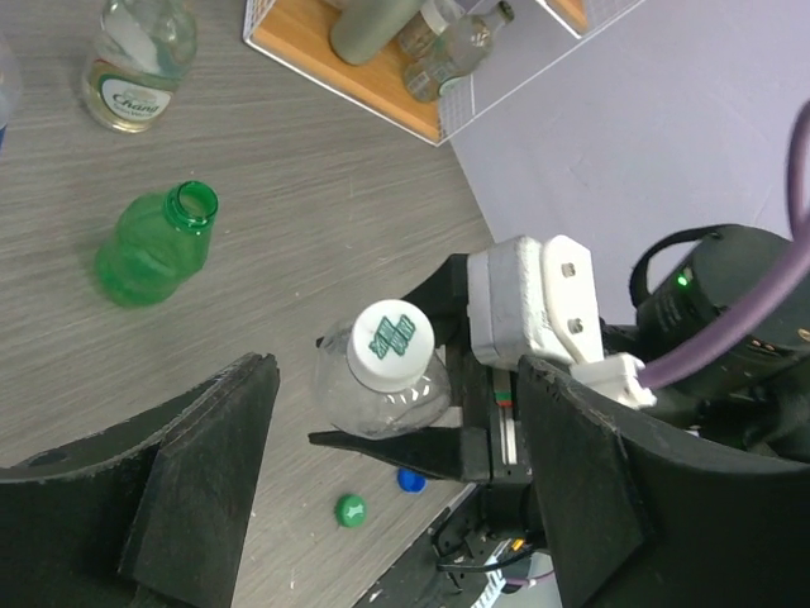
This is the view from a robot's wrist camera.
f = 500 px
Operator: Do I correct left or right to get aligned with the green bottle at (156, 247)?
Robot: left
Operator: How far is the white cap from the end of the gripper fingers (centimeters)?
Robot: 2.6 cm
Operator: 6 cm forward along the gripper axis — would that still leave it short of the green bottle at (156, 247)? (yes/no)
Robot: yes
